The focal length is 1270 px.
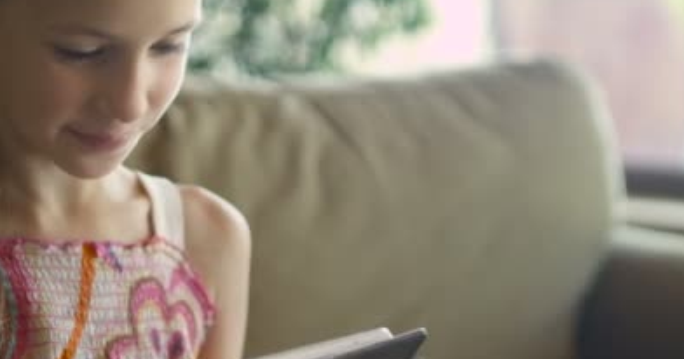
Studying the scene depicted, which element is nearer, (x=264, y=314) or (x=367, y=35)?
(x=264, y=314)

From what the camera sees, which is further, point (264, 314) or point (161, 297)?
point (264, 314)

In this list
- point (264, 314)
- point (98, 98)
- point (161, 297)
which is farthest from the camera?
point (264, 314)

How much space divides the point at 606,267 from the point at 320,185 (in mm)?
463

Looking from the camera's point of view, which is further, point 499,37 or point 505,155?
point 499,37

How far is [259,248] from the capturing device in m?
1.47

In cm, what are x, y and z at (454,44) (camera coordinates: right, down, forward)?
(25, -30, 287)

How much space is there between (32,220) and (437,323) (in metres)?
0.61

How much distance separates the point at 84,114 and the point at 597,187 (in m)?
0.94

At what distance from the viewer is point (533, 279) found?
1.67 meters

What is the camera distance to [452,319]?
1598 millimetres

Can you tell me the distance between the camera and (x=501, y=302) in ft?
5.40

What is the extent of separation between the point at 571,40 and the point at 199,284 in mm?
1667

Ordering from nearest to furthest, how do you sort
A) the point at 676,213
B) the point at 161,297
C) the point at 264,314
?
the point at 161,297 < the point at 264,314 < the point at 676,213

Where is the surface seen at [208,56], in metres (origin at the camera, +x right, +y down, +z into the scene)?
(-0.25, -0.23, 2.35)

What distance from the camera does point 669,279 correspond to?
1.70 meters

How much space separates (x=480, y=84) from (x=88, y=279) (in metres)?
0.79

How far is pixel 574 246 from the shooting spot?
1713 millimetres

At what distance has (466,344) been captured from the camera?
5.28 ft

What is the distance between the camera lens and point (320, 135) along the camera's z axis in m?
1.60

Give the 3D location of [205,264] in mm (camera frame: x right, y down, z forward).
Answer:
(-137, 85, 1264)

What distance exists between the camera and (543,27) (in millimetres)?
2761

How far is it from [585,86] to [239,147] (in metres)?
0.56
